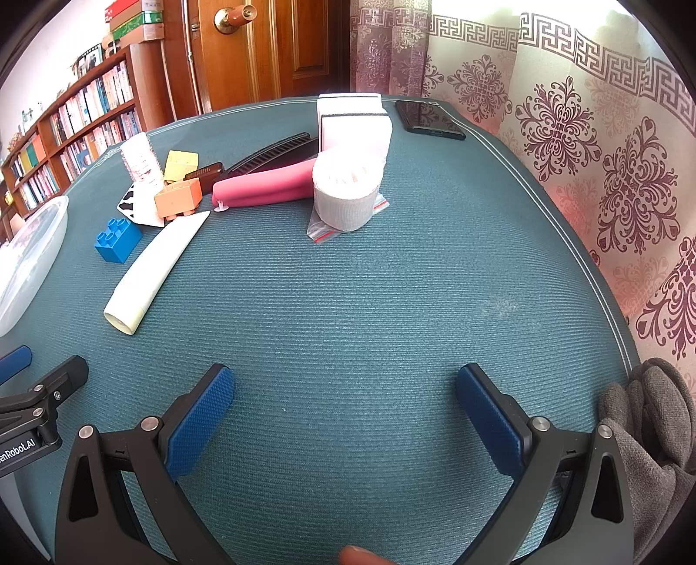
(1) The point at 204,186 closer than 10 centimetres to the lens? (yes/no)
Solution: No
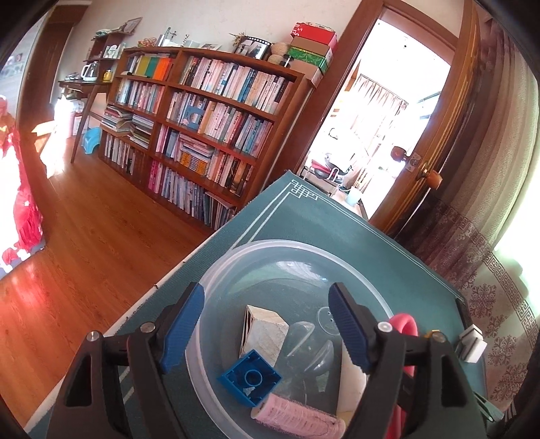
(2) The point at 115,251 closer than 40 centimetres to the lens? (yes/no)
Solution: No
